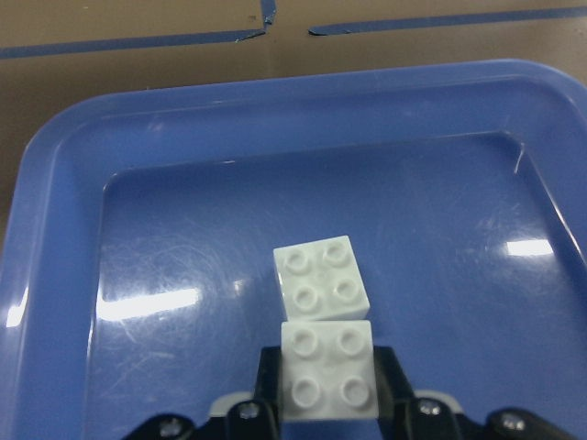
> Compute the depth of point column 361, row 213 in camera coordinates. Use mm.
205
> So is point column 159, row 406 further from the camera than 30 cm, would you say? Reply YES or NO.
NO.
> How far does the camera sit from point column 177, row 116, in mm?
200
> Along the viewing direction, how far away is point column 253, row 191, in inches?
8.3
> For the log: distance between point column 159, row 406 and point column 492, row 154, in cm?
19.7
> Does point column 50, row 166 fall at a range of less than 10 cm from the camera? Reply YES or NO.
NO.
